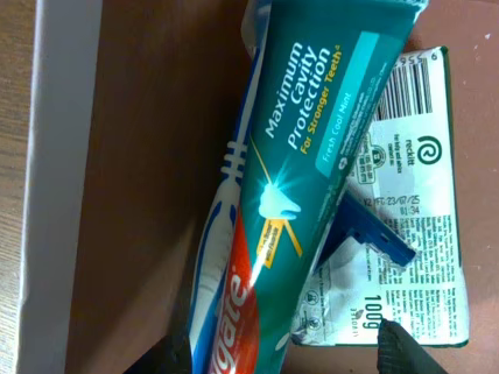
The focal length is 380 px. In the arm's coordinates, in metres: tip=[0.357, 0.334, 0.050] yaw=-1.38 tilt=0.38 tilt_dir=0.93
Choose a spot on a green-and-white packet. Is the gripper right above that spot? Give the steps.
Green-and-white packet: pixel (362, 290)
Spot straight below the gripper: (271, 343)
Offset right in the image ≈ 0.021 m
Offset up in the image ≈ 0.007 m
Image right, in the arm's axes = (cos(yaw), sin(yaw)) = (cos(-1.38), sin(-1.38)) = (0.190, -0.982)
Image up, in the arm's axes = (-sin(yaw), cos(yaw)) = (0.982, 0.190)
Move = offset right × image right + offset up × image up = 0.021 × (0.190, -0.982) + 0.007 × (0.982, 0.190) = (0.011, -0.019) m
Target = tip + move = (0.357, 0.334) + (0.011, -0.019) = (0.368, 0.315) m
Length of the move = √(0.011² + (-0.019)²) = 0.022 m
Lined up (within 0.02 m)? 0.022 ≥ 0.02, so no
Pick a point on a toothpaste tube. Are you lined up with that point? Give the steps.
Toothpaste tube: pixel (336, 40)
Spot straight below the gripper: (271, 343)
Offset right in the image ≈ 0.015 m
Offset up in the image ≈ 0.071 m
Image right, in the arm's axes = (cos(yaw), sin(yaw)) = (cos(-1.38), sin(-1.38)) = (0.190, -0.982)
Image up, in the arm's axes = (-sin(yaw), cos(yaw)) = (0.982, 0.190)
Move = offset right × image right + offset up × image up = 0.015 × (0.190, -0.982) + 0.071 × (0.982, 0.190) = (0.073, -0.001) m
Target = tip + move = (0.357, 0.334) + (0.073, -0.001) = (0.430, 0.333) m
Length of the move = √(0.073² + (-0.001)²) = 0.073 m
Lined up (within 0.02 m)? 0.073 ≥ 0.02, so no
